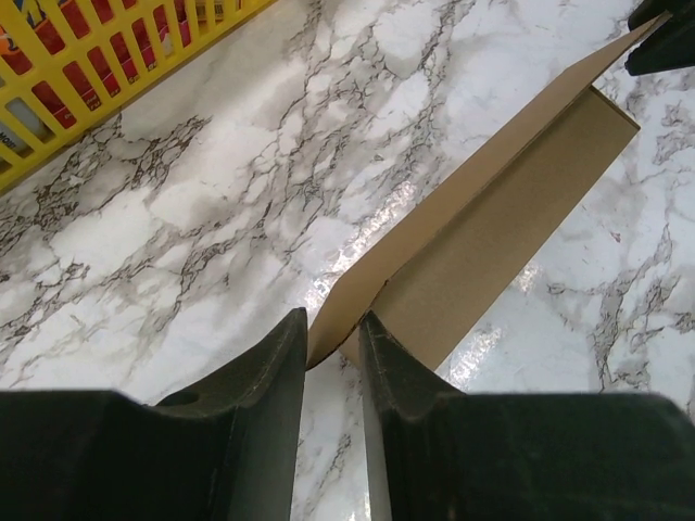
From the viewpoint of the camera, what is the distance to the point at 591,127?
0.21 metres

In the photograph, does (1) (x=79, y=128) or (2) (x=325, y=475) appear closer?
(2) (x=325, y=475)

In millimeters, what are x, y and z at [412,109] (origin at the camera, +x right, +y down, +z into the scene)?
(46, -116, 314)

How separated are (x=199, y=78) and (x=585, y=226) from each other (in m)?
0.29

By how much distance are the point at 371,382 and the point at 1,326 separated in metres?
0.24

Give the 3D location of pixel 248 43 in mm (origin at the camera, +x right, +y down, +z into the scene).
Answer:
(-75, -163, 309)

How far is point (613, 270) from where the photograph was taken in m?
0.30

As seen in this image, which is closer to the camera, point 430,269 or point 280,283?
point 430,269

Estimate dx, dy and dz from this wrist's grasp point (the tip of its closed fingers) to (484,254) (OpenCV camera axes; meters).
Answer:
(0.064, -0.024, 0.034)

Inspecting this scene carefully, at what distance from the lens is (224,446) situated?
5.1cm

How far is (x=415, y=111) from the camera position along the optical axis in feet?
1.03

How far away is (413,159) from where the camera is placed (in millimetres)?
302

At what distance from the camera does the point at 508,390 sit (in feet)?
0.86

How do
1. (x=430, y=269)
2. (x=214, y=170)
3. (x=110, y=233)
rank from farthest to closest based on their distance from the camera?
(x=214, y=170) > (x=110, y=233) > (x=430, y=269)

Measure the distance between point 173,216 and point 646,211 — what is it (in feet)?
1.11

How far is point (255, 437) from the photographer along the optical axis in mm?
65

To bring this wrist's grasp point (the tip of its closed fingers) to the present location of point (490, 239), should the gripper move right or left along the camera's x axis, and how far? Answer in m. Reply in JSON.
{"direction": "right", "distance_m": 0.067}

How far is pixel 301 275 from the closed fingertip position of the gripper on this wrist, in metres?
0.12

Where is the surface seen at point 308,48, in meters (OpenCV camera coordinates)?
(-0.031, -0.163, 0.316)

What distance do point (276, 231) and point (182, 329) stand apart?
8.1 centimetres

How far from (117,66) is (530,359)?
1.001 ft

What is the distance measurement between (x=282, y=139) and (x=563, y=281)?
216 mm

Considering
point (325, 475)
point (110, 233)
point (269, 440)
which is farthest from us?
point (110, 233)

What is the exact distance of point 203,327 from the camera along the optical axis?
247mm

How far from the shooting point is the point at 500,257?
18.4 cm

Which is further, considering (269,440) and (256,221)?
(256,221)

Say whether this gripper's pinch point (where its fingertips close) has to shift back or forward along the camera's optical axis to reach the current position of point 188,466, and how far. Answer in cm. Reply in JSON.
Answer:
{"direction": "back", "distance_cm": 10.1}
